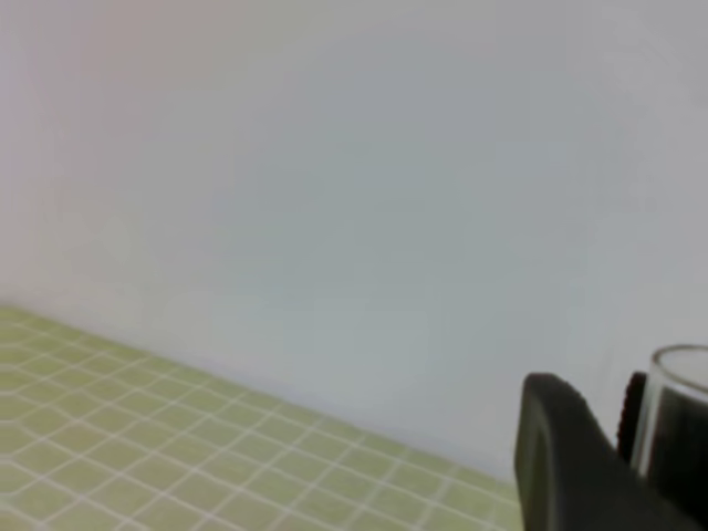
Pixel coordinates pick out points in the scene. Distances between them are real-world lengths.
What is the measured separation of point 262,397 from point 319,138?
11.24 inches

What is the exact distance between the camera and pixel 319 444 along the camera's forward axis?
0.650m

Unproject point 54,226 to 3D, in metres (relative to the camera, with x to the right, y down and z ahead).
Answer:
(-0.358, -0.073, 0.845)

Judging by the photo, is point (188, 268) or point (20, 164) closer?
point (188, 268)

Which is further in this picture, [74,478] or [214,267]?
[214,267]

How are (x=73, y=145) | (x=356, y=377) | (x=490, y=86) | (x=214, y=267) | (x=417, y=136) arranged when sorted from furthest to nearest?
(x=73, y=145) > (x=214, y=267) > (x=356, y=377) > (x=417, y=136) > (x=490, y=86)

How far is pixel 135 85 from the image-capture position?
0.725 meters

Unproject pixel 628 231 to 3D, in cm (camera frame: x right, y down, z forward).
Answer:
(22.0, -4.1, 52.1)

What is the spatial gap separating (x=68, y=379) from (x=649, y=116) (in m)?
0.615

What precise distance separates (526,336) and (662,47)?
9.71 inches

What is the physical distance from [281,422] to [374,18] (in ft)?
1.287

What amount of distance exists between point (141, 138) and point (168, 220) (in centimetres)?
9.3

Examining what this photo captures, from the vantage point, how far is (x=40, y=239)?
86.5 centimetres

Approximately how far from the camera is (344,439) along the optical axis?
0.664m

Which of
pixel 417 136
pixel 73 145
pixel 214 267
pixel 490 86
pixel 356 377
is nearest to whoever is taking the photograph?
pixel 490 86

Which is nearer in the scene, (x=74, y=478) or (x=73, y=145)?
(x=74, y=478)

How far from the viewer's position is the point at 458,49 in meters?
0.546

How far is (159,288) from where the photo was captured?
2.573ft

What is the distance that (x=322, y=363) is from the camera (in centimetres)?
69.8

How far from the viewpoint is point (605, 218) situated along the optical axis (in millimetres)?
527

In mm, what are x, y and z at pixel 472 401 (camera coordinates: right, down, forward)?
(121, 108, 624)

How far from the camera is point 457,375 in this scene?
62.6cm

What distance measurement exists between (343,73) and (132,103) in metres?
0.264
